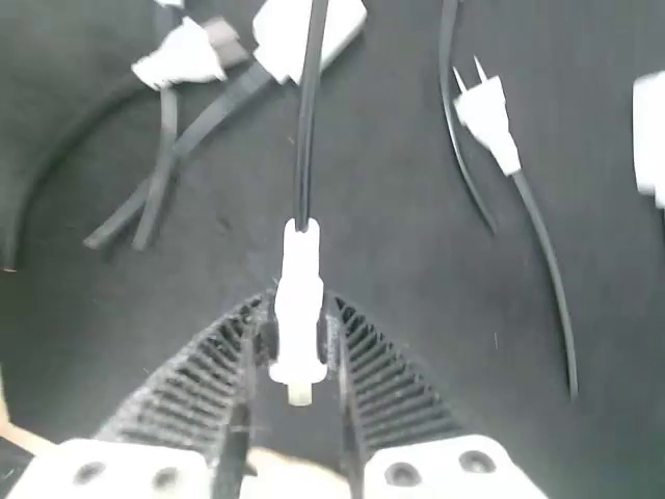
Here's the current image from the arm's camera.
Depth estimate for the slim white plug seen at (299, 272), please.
I'd say 0.122 m.
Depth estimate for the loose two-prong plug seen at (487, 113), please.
I'd say 0.253 m.
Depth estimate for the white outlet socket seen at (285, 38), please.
I'd say 0.241 m.
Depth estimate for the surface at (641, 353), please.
I'd say 0.267 m.
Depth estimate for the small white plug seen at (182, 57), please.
I'd say 0.243 m.
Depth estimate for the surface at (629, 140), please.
I'd say 0.266 m.
